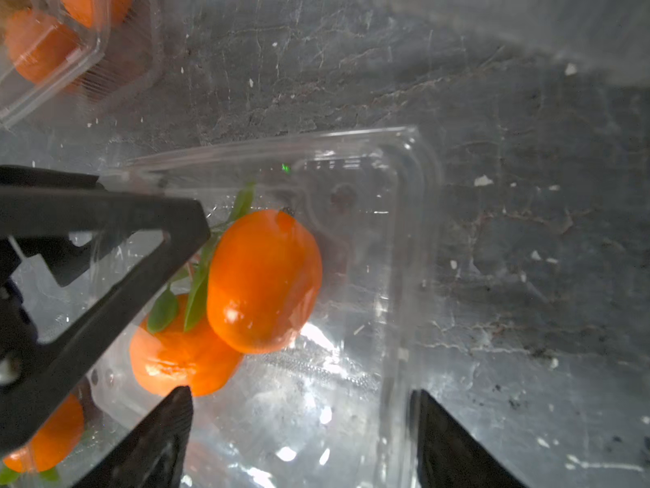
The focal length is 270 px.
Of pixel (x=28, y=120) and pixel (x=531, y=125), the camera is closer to pixel (x=531, y=125).
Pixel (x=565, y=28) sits 4.8 inches from the camera.
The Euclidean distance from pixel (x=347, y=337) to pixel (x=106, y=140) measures 10.9 inches.
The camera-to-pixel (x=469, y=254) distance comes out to 5.3 inches.
